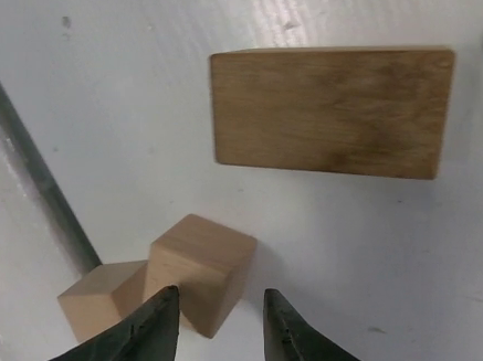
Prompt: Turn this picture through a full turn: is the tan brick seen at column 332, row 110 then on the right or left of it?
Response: Right.

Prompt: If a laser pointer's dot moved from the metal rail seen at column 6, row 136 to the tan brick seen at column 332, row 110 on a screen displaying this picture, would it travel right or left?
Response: Right.

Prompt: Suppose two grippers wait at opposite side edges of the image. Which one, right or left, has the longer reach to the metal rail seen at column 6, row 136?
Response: Right.

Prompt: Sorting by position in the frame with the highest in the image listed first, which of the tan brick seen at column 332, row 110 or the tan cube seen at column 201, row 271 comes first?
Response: The tan brick.

